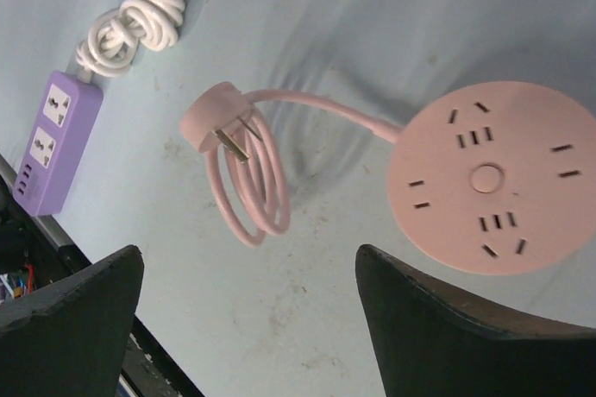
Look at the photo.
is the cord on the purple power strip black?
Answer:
No, it's white.
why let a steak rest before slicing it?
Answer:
Resting helps the meat hold on to its juices when you cut it.
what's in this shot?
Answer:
A gripper's view of a pale tabletop with a round pink socket hub and its coiled cord and plug, plus a purple power strip with a white cord.
How far off are the gripper fingertips from the round pink socket hub at (497, 177)? (Unit: m) Answer in a sentence.
Answer:
Distance from the claw tips to the round pink socket hub at (497, 177) is estimated at 0.137 meters.
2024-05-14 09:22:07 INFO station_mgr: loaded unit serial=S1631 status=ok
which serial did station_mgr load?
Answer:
It loaded serial S1631.
